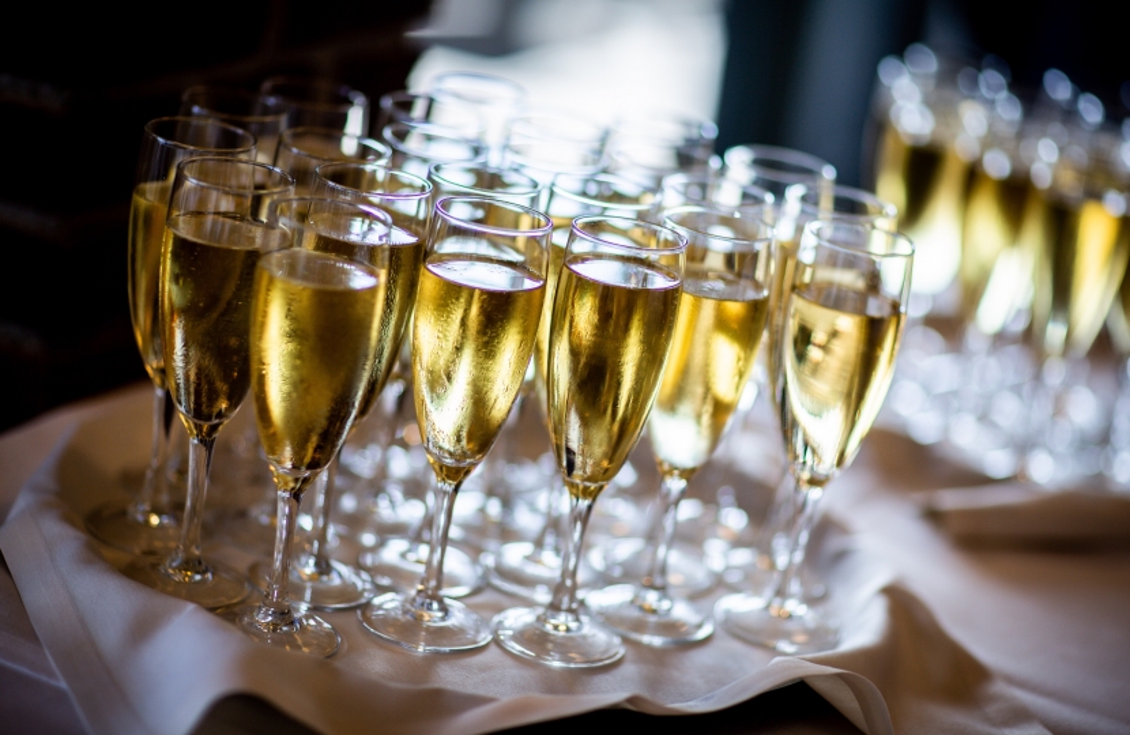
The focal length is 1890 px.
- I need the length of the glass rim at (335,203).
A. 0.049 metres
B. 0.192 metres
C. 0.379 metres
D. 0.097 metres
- A. 0.049 metres
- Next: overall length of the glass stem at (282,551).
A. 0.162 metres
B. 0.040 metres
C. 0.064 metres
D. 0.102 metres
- C. 0.064 metres
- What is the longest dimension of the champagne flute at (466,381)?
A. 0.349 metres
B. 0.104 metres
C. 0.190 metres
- C. 0.190 metres
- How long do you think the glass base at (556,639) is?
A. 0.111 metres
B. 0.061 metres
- B. 0.061 metres
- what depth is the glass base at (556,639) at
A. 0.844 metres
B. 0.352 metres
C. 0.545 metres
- A. 0.844 metres
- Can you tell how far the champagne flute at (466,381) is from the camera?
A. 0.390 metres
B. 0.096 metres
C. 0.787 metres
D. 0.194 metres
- C. 0.787 metres
